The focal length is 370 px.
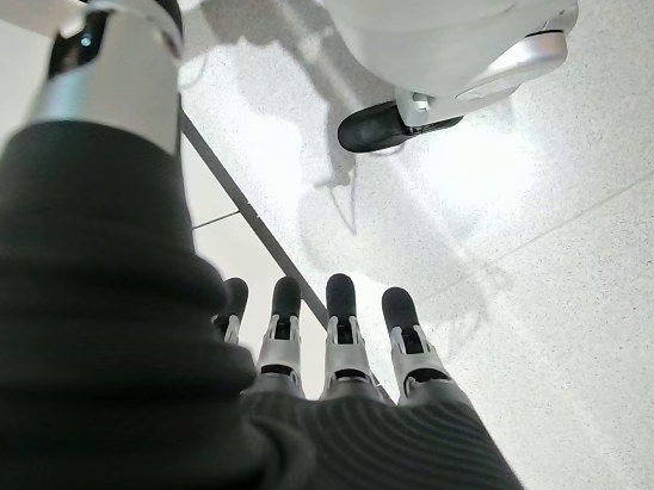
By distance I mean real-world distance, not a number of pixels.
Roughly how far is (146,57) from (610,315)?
2.357 feet

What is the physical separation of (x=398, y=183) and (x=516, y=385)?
1.252ft

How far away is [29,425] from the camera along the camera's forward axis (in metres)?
0.040

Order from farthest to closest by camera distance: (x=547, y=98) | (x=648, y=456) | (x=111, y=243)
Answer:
1. (x=648, y=456)
2. (x=547, y=98)
3. (x=111, y=243)

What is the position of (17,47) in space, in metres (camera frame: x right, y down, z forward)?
(-0.321, -0.206, 0.361)

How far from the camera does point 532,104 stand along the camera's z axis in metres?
0.550

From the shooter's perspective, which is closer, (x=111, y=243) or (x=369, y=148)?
(x=111, y=243)

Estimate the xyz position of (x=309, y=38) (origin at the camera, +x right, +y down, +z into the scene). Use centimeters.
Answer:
(-2.8, -32.7, 57.4)

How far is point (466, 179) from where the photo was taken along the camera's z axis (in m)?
0.592

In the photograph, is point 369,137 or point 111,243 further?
point 369,137

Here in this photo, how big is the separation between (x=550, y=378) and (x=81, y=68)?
29.53 inches

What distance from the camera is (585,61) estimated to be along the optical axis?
1.727 feet

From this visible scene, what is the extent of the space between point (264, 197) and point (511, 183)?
39.3 cm

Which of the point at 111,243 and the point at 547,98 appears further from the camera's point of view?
the point at 547,98

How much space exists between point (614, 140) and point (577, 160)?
0.159 ft

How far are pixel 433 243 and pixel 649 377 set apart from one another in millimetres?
360

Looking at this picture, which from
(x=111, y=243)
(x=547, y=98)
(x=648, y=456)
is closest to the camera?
(x=111, y=243)

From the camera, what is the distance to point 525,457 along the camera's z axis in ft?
2.297

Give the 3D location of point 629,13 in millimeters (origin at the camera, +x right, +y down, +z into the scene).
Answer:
(387, -300, 504)

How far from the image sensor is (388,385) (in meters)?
0.718

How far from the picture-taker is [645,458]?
0.662 m

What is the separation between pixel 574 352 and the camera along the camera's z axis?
0.635m

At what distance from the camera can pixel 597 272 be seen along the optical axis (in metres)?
0.596
